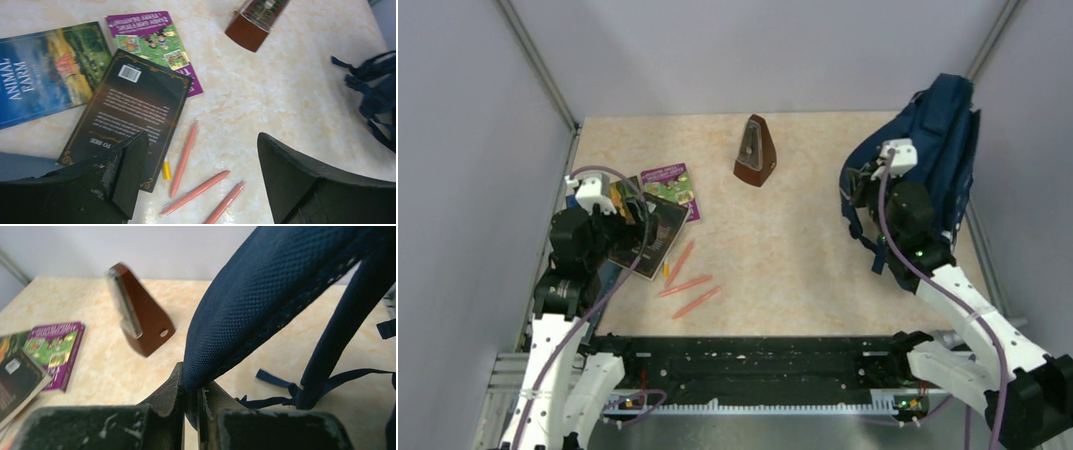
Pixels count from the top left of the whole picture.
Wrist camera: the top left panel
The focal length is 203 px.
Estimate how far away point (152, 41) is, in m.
0.395
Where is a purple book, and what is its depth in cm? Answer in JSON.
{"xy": [154, 42], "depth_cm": 39.4}
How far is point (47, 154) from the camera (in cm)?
30.9
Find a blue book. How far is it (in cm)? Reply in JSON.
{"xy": [42, 70], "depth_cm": 33.3}
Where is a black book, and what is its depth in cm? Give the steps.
Location: (131, 107)
Edges: (87, 105), (171, 138)
Size in the image = sqrt((171 - 87)**2 + (138 - 105)**2) = 90 px
Actual size ~ 14.3 cm
Distance = focal length * actual size / size in the image = 203 * 14.3 / 90 = 32.3 cm
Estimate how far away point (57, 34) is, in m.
0.354
